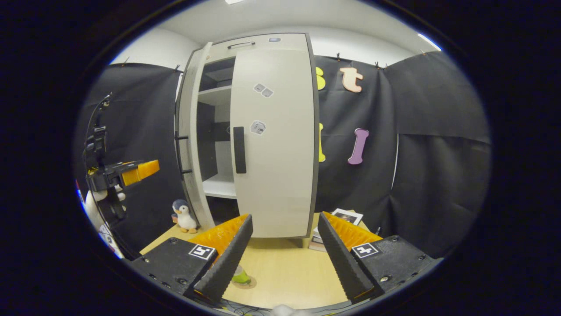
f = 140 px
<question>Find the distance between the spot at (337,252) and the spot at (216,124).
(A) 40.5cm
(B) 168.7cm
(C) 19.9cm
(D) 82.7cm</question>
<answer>D</answer>
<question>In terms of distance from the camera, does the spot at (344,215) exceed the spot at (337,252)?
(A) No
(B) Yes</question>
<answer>B</answer>
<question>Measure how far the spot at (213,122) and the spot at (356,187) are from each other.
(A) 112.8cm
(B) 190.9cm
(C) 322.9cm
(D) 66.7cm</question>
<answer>A</answer>
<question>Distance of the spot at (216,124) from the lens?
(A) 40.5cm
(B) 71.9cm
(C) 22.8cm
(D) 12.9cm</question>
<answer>B</answer>
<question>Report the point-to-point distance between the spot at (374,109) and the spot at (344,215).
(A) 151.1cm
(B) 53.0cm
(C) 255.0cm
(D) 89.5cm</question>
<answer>D</answer>
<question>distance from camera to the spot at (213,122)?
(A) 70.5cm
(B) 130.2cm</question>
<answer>A</answer>
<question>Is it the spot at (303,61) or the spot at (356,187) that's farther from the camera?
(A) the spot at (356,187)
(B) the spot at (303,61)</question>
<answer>A</answer>
